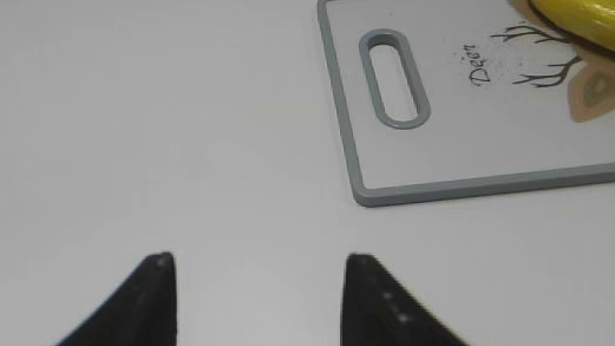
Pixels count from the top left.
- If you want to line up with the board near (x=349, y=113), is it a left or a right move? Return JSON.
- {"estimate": "right"}
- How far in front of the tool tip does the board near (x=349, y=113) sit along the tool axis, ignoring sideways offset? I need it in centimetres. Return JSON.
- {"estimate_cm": 31.7}
